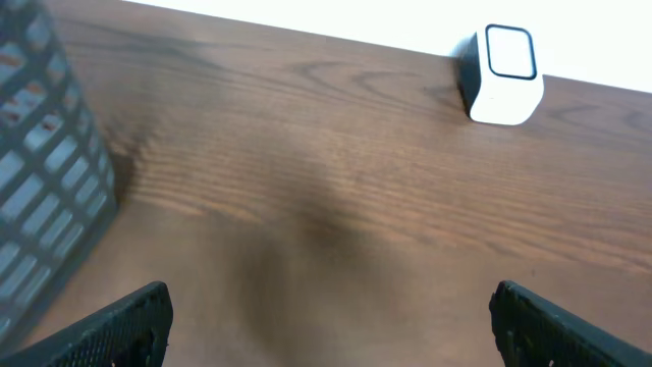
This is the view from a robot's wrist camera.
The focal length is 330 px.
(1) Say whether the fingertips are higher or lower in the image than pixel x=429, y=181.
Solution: lower
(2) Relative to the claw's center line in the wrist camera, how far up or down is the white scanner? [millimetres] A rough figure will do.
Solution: 15 up
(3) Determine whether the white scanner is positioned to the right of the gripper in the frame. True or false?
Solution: true
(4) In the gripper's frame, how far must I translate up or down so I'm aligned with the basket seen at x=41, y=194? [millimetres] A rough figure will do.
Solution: 25 down
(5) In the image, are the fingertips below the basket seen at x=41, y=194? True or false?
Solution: true
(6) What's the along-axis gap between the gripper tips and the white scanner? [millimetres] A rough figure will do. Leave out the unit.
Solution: 366
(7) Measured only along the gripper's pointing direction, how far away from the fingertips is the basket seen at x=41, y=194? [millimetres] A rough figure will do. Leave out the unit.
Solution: 114
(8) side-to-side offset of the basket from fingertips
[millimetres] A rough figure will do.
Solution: 184 to the left
